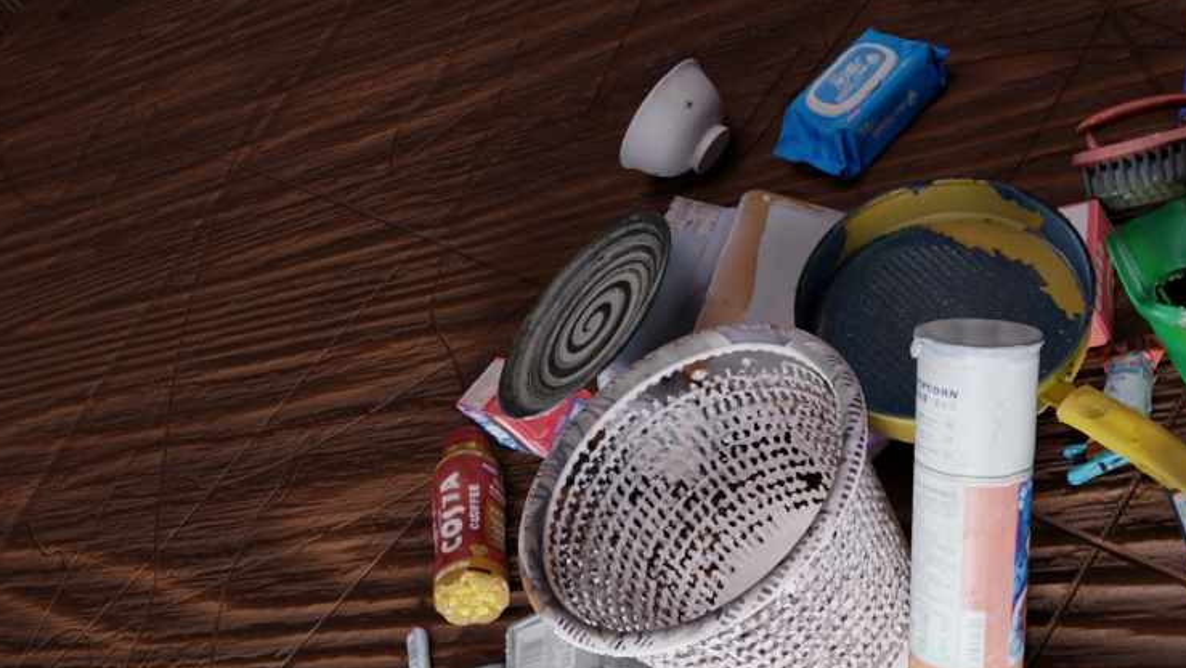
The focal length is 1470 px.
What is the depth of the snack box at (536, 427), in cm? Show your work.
Endpoints: (482, 371), (562, 432)
Actual size ≈ 7.9 cm
Size in the image = sqrt((562 - 482)^2 + (432 - 371)^2) = 101 px
Depth = focal length * actual size / size in the image = 1470 * 7.9 / 101 = 115.0 cm
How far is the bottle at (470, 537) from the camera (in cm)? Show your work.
Endpoints: (469, 426), (471, 625)
Actual size ≈ 15.8 cm
Size in the image = sqrt((471 - 469)^2 + (625 - 426)^2) = 199 px
Depth = focal length * actual size / size in the image = 1470 * 15.8 / 199 = 116.7 cm
